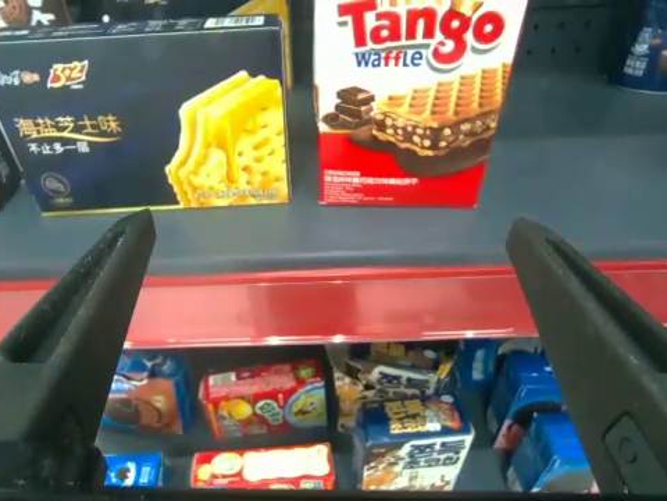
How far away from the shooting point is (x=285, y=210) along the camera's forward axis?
289mm

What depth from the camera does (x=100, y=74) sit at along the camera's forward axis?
233mm

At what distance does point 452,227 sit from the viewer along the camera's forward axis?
0.281m

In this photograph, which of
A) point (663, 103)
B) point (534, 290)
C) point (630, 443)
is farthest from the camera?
point (663, 103)

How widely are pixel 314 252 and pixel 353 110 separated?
0.080 metres

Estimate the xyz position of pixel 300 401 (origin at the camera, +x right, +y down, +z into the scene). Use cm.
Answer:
(-4.1, 18.9, 57.8)

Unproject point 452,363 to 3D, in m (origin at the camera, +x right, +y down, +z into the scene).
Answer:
(0.131, 0.126, 0.524)

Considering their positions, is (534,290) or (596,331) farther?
(534,290)

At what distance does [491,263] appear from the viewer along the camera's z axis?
26.0 cm

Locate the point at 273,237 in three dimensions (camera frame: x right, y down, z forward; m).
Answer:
(-0.035, -0.008, 0.268)

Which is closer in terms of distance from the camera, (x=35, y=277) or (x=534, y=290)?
(x=534, y=290)

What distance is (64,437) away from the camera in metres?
0.074

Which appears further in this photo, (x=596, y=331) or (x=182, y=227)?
(x=182, y=227)

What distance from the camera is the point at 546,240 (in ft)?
0.389

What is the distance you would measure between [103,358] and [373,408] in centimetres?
41.1

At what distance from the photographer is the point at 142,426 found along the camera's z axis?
1.921 feet

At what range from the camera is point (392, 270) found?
0.832ft

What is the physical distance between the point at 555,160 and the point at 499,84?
124 millimetres

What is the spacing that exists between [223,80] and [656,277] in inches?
10.10

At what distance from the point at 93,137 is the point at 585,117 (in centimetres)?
37.9

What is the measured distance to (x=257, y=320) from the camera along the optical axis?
25.2 centimetres

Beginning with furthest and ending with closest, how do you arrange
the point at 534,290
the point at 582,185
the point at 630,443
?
the point at 582,185
the point at 534,290
the point at 630,443

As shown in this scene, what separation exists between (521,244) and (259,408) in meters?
0.510
